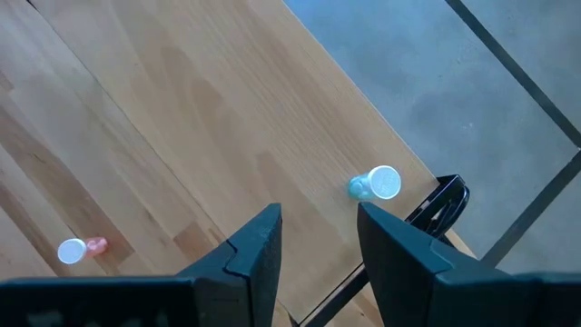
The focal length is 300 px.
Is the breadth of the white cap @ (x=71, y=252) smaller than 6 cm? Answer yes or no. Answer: yes
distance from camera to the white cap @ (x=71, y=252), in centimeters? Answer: 31.7
